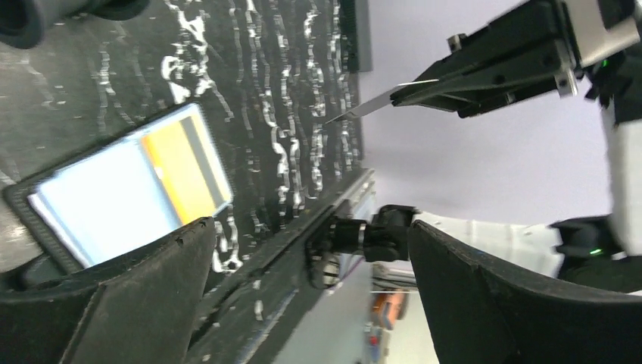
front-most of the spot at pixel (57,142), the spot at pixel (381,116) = the spot at pixel (57,142)
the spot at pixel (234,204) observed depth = 345 mm
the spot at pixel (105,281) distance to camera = 75 mm
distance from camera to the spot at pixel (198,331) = 307 mm
